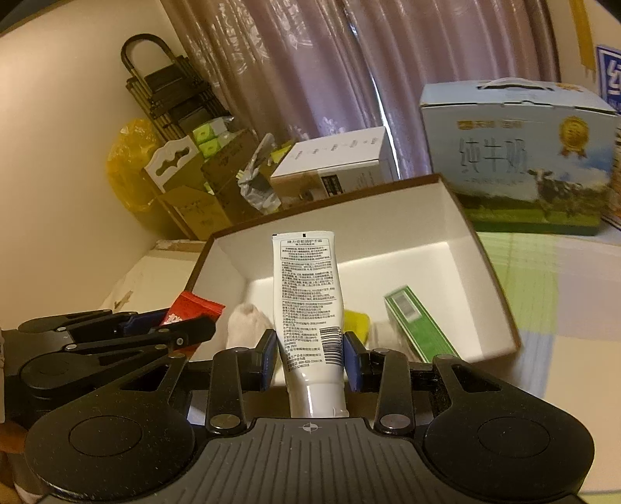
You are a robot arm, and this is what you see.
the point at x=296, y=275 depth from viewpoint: 154 millimeters
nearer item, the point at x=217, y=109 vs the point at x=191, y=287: The point at x=191, y=287
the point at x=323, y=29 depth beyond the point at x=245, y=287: 461 millimeters
